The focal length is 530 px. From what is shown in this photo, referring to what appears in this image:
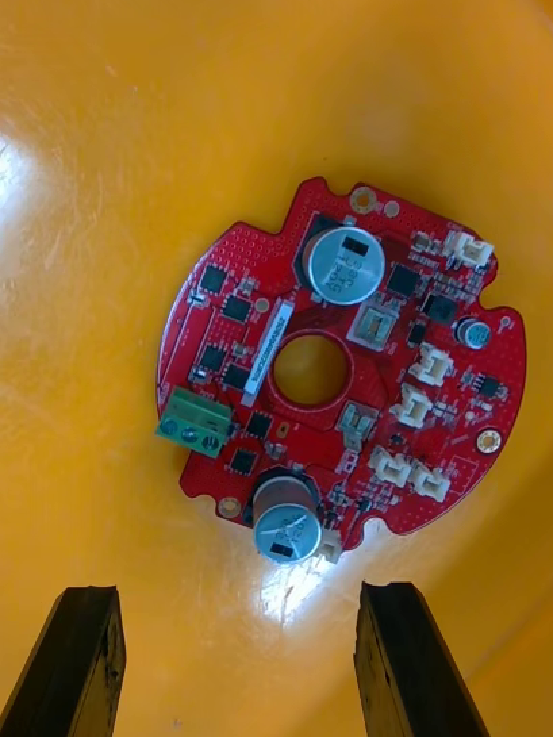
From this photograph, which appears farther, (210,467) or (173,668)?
(173,668)

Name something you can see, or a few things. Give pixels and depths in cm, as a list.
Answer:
- circuit board (238, 337): 12.9 cm

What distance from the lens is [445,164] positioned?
130mm

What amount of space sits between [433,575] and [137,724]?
0.344 feet

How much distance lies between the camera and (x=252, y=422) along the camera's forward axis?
133 millimetres

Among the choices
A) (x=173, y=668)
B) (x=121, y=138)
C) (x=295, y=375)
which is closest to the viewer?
(x=121, y=138)

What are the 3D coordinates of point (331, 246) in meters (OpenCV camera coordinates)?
(0.011, -0.025, 0.108)

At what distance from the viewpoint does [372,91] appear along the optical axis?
121 mm

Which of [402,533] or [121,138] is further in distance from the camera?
[402,533]

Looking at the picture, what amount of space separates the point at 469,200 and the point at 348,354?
50 millimetres

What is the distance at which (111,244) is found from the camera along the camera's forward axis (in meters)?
0.12

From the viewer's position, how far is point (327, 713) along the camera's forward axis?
0.18 meters

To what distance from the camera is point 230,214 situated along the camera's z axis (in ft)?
0.41

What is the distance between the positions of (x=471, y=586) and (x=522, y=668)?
1.32 inches

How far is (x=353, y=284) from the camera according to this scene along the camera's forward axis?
0.363 feet

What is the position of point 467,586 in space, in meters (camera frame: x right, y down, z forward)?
(0.061, 0.070, 0.176)

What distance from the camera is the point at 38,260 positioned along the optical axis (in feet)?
0.39

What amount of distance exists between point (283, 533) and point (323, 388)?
0.120 feet
